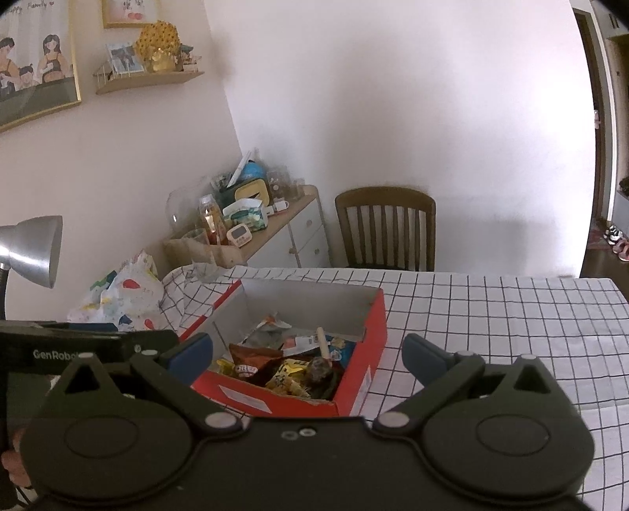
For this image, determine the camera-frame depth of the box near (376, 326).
~39.6 centimeters
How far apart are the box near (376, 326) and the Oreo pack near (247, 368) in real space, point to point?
~19.0 centimeters
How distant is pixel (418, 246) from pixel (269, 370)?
~89.4 centimeters
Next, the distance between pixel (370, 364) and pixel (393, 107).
~97.2 centimeters
